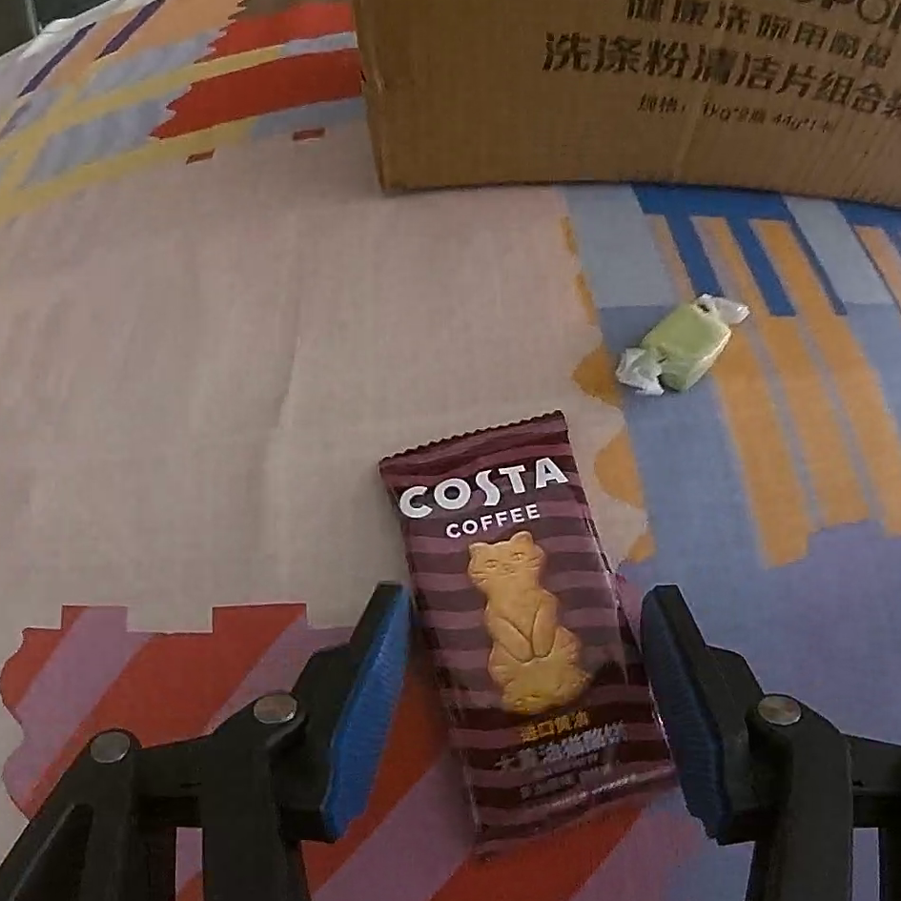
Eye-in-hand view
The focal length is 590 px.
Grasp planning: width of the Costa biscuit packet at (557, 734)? 0.041 meters
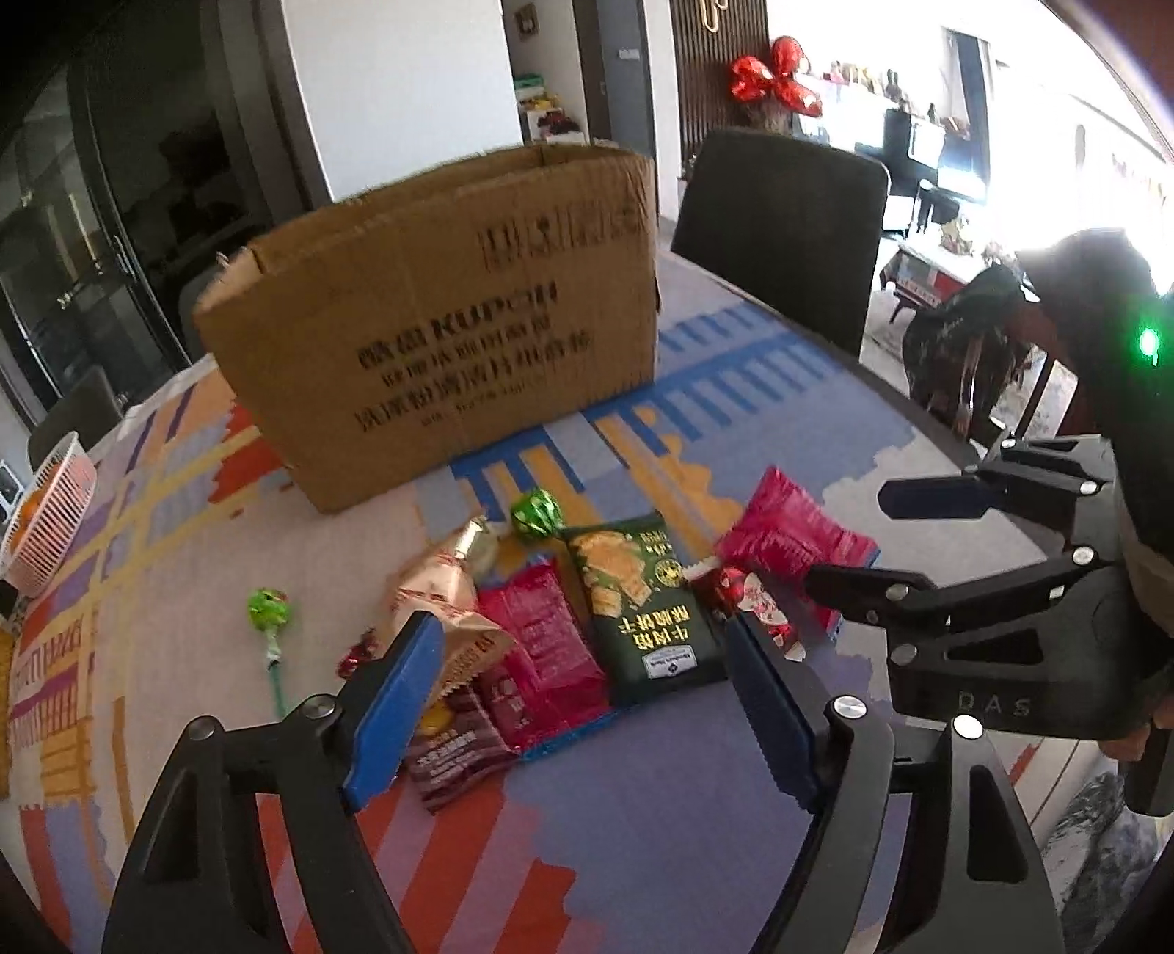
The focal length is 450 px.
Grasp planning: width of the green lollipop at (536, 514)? 0.023 meters
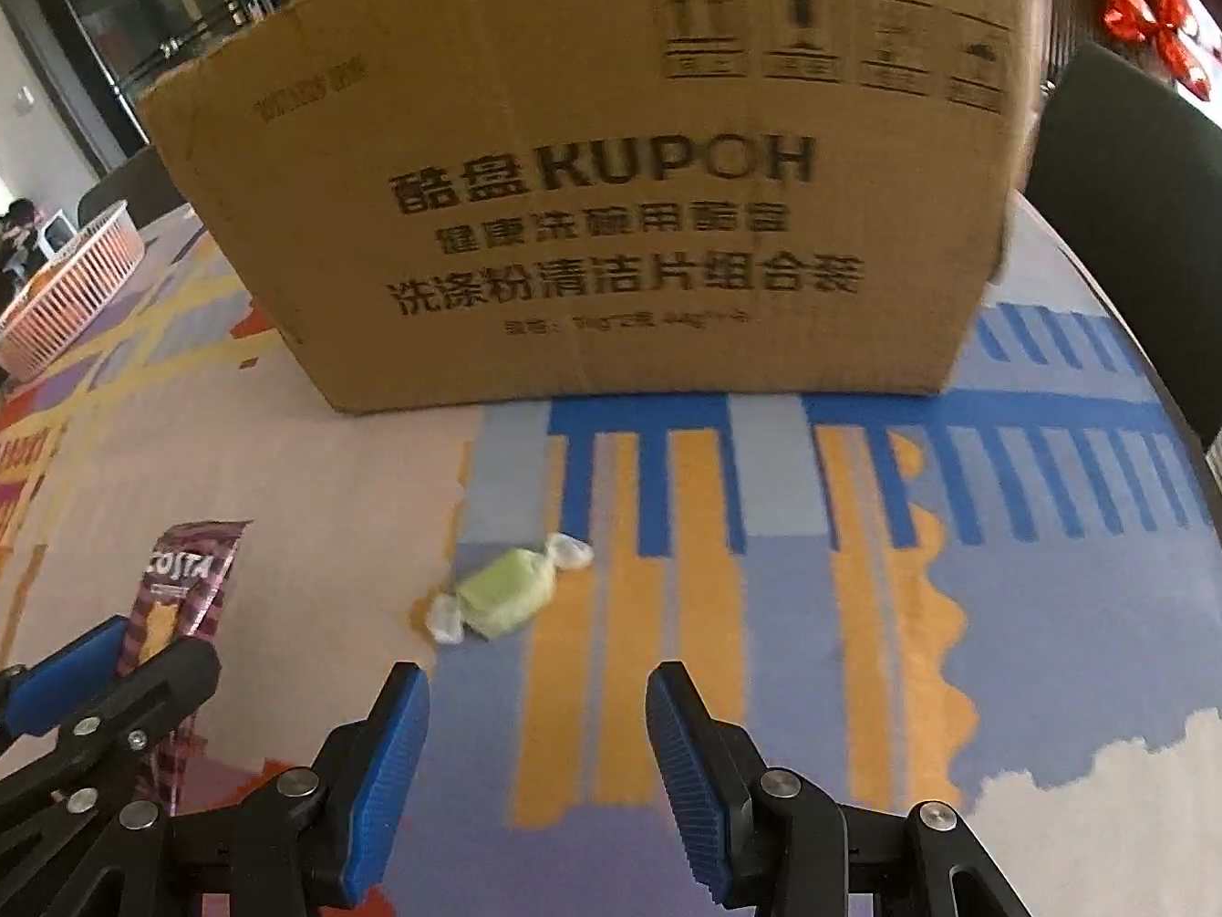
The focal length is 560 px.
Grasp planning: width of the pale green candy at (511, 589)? 0.019 meters
